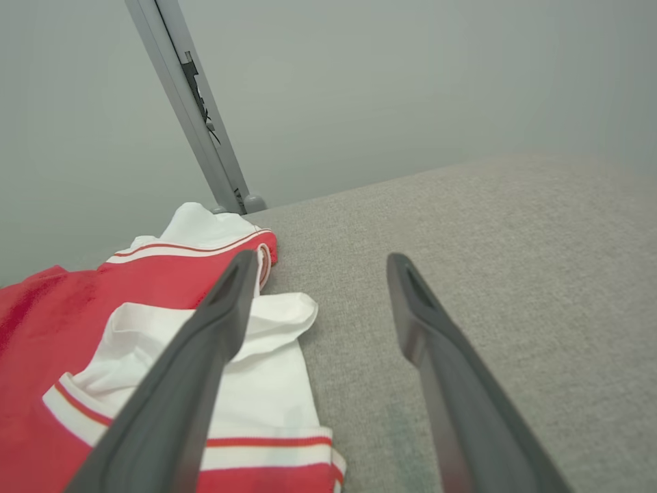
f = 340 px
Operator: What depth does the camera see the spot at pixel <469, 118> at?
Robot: Its depth is about 588 mm.
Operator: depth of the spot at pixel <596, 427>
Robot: Roughly 133 mm.
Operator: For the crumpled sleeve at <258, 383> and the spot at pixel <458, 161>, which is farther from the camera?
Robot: The spot at pixel <458, 161> is more distant.
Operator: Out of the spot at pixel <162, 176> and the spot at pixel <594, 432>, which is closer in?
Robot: The spot at pixel <594, 432>, I think.
